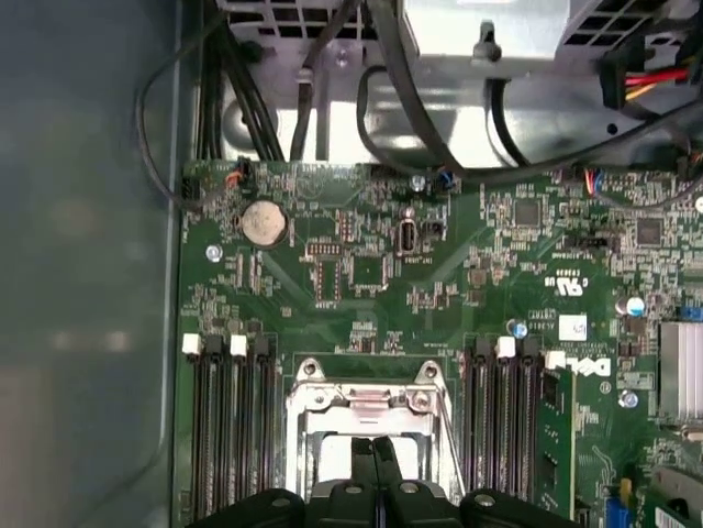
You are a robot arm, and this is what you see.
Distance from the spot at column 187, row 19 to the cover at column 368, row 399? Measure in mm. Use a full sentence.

A straight line from the cover at column 368, row 399 to the spot at column 187, row 19 would be 196 millimeters long.

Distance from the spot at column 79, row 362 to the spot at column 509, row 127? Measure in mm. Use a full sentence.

A straight line from the spot at column 509, row 127 to the spot at column 79, row 362 would be 210 millimeters long.

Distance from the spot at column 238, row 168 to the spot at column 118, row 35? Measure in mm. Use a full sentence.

A straight line from the spot at column 118, row 35 to the spot at column 238, row 168 would be 62 millimeters long.

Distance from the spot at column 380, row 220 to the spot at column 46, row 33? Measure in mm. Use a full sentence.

A straight line from the spot at column 46, row 33 to the spot at column 380, row 220 would be 136 millimeters long.

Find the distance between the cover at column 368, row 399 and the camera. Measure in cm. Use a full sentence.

Along the camera's viewing axis, the cover at column 368, row 399 is 19.5 centimeters out.

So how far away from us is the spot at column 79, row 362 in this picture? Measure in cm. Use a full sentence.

The spot at column 79, row 362 has a depth from the camera of 13.4 centimeters.

